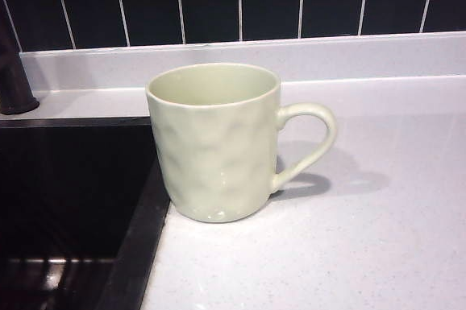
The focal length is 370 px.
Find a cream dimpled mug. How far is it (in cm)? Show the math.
Location: (215, 145)
Endpoints: (157, 154), (334, 118)
Span in pixels = √((334 − 157)² + (154 − 118)²) = 181 px
Real span ≈ 12.1 cm
Depth = focal length × real span ÷ span in pixels = 370 × 12.1 ÷ 181 = 24.7 cm
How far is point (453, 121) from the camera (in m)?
0.38
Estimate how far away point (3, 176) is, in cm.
45.5
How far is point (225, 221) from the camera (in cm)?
26.5
